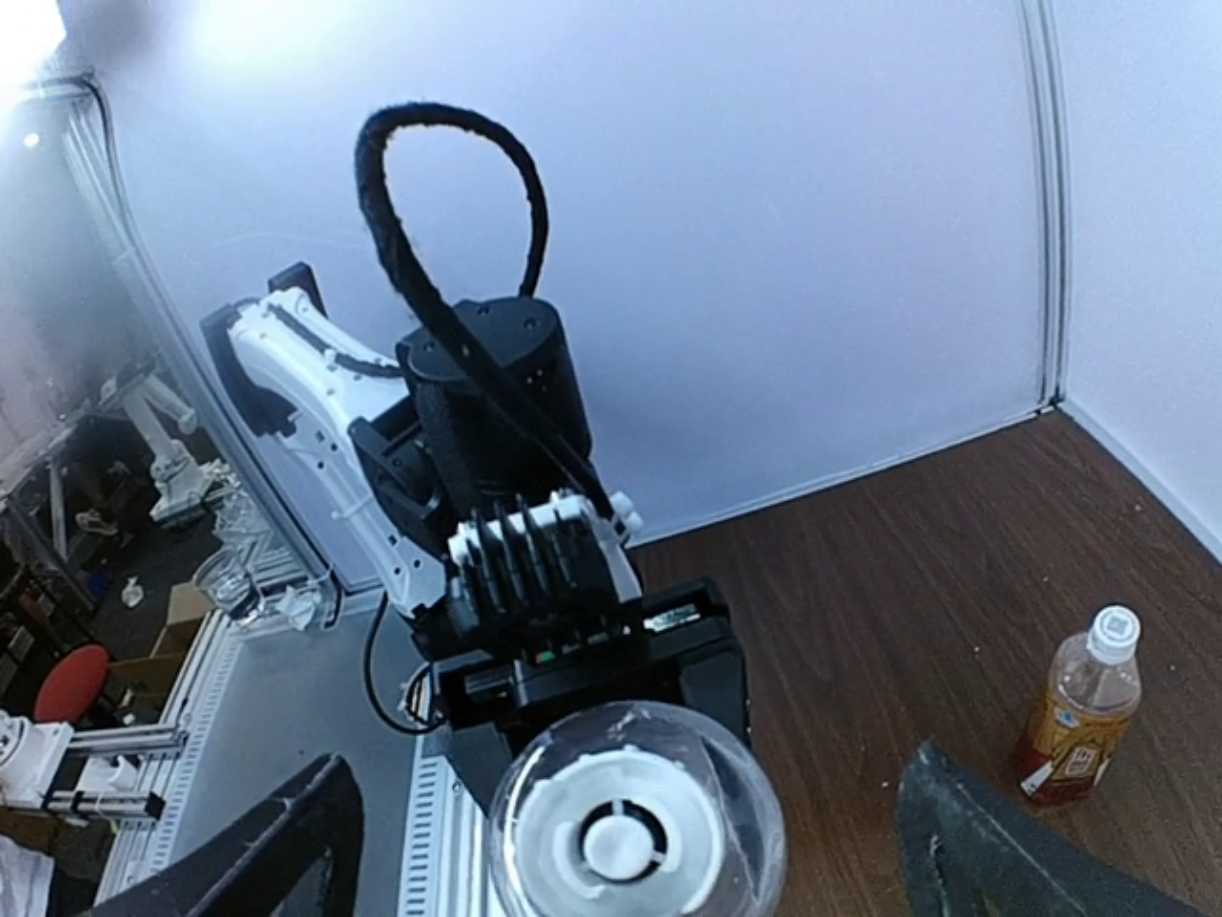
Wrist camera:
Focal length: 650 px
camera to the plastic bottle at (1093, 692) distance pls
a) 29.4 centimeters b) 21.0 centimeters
a
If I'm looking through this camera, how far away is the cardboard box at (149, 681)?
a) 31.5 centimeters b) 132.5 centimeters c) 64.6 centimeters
b
